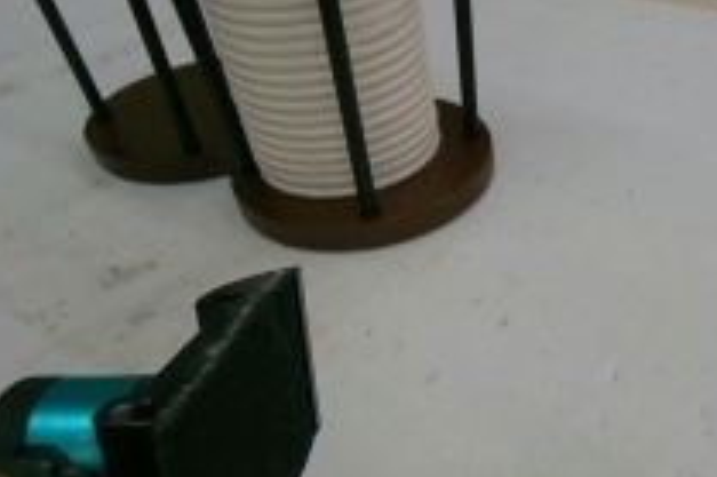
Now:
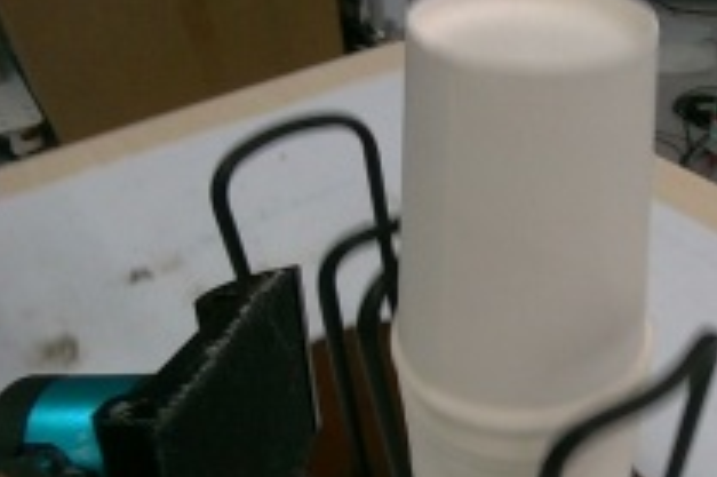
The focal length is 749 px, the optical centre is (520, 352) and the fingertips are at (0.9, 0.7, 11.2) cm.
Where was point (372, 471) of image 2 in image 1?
[202, 144]
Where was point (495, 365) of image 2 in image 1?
out of view
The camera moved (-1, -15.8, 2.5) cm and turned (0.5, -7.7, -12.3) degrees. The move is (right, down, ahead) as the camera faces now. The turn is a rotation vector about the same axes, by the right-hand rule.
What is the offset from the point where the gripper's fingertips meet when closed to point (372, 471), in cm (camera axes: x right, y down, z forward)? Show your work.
In image 1: (202, 144)
Lens distortion: small
With the camera's turn undone = (202, 144) rotated by (-0.5, 7.7, 12.3) degrees = (363, 110)
Disparity in y = 110 − 471 = -361 px
Pixels from centre = 110 − 352 = -242 px
Depth = (focal length × move down − pixels from centre × move ahead) ÷ disparity = (749 × (-15.8) − (-242) × 2.5) ÷ (-361) = (-11834.2 − (-605)) ÷ (-361) = -11229.2 ÷ (-361) = 31.1 cm
Right of the camera = (x − centre x) × depth ÷ focal length = (372 − 520) × 31.1 ÷ 749 = -6.1 cm
Down from the camera = (y − centre y) × depth ÷ focal length = (471 − 352) × 31.1 ÷ 749 = 4.9 cm
Offset = (right, down, depth) − fingertips = (-6.1, 4.9, 31.1) − (0.9, 0.7, 11.2) = (-7.0, 4.2, 19.9) cm
Between the fingers? no
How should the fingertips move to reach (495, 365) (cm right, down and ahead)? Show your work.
In image 1: out of view, so can't triangulate
Depth by eye ≈ 18.3 cm
Right of the camera = (x − centre x) × depth ÷ focal length = (495 − 520) × 18.3 ÷ 749 = -0.6 cm
Down from the camera = (y − centre y) × depth ÷ focal length = (365 − 352) × 18.3 ÷ 749 = 0.3 cm
Offset = (right, down, depth) − fingertips = (-0.6, 0.3, 18.3) − (0.9, 0.7, 11.2) = (-1.5, -0.4, 7.1) cm
Between the fingers? no
